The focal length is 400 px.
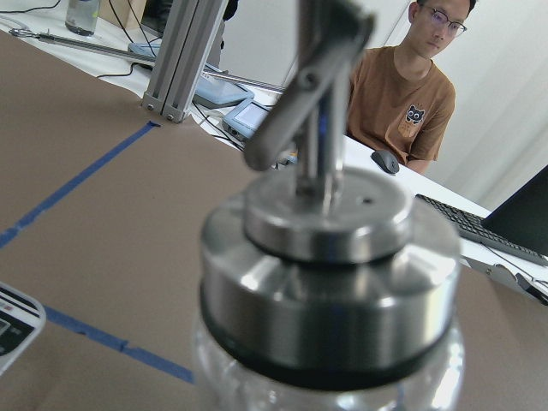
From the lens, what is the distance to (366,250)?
16.6 centimetres

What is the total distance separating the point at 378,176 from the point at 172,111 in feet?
1.492

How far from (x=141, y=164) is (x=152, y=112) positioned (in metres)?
0.142

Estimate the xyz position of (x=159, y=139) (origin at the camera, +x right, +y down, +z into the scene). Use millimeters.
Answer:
(-164, -92, 562)

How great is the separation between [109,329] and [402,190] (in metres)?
0.242

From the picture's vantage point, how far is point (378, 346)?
0.530 ft

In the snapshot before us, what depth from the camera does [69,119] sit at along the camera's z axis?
503 millimetres

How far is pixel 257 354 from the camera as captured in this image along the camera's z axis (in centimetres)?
16.5

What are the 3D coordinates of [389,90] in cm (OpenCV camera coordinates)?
(42.2, -42.2, 146.6)

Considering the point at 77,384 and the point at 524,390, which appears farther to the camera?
the point at 524,390

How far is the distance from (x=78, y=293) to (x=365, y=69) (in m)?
1.372

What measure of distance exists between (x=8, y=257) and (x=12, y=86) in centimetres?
29.9

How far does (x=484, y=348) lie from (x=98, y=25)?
118.8cm

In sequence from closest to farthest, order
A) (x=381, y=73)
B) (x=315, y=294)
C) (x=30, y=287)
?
1. (x=315, y=294)
2. (x=30, y=287)
3. (x=381, y=73)

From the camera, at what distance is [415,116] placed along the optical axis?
1.486 meters

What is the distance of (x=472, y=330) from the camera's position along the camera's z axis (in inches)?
21.08

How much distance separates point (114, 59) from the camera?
92.9 cm

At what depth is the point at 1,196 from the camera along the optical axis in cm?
35.9

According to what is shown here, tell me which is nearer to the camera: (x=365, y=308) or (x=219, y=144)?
(x=365, y=308)

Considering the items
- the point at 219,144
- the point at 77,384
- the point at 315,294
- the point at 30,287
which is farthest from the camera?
the point at 219,144

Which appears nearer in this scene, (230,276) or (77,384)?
(230,276)

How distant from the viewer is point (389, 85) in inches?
57.65

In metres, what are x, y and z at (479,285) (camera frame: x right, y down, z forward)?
(0.336, 0.134, 0.652)
